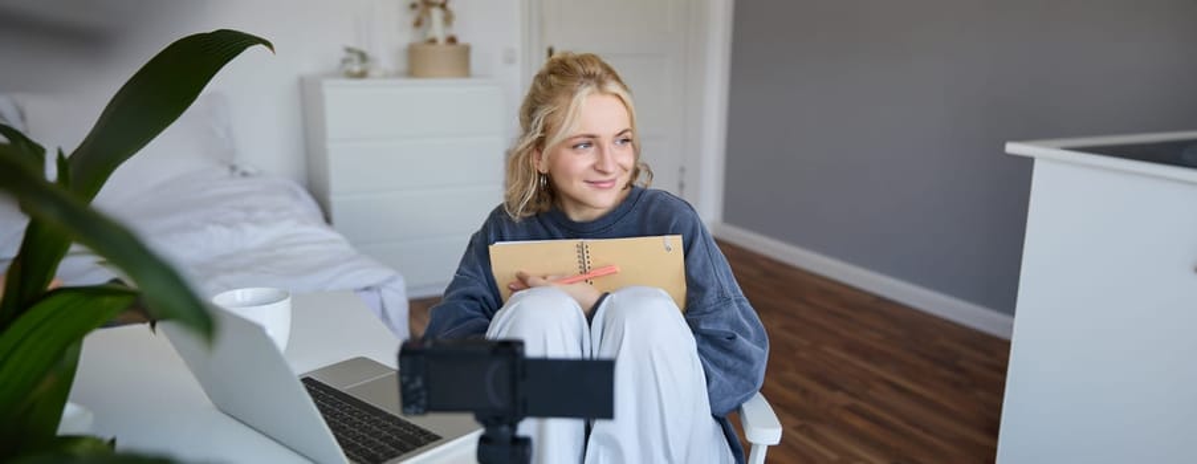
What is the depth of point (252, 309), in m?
1.035
